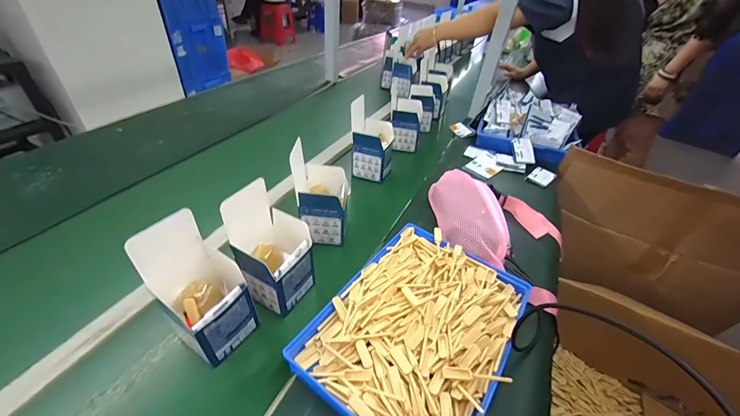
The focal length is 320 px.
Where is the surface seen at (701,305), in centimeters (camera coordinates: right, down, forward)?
(90.4, 26.5, 86.5)

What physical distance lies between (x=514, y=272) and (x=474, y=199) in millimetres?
173

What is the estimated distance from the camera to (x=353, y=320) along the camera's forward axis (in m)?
0.443

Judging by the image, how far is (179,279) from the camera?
15.93 inches

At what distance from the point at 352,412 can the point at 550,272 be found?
18.56 inches

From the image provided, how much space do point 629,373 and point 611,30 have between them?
106.6 centimetres

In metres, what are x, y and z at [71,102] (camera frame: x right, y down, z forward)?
(-1.537, -0.544, 1.630)

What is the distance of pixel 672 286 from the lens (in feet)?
2.867

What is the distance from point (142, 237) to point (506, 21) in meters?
0.997

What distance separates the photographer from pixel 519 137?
0.894 metres

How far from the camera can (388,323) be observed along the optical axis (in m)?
0.439

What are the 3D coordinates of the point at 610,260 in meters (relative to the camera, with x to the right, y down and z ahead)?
(0.702, 0.154, 0.927)

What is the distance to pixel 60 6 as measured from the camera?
1.483 metres

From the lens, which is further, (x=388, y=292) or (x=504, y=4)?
(x=504, y=4)

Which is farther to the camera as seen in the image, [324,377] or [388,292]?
[388,292]

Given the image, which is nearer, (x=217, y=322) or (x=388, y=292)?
(x=217, y=322)

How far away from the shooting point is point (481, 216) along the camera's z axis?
60.0cm

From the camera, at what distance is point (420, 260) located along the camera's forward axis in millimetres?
531

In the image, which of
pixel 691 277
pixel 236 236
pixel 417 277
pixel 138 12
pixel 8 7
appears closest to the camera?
pixel 236 236

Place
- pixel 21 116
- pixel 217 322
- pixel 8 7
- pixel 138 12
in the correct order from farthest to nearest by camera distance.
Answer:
pixel 138 12 > pixel 21 116 > pixel 8 7 > pixel 217 322

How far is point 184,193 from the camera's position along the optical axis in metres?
0.865

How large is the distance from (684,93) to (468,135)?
45.70 inches

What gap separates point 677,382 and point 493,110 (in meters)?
0.872
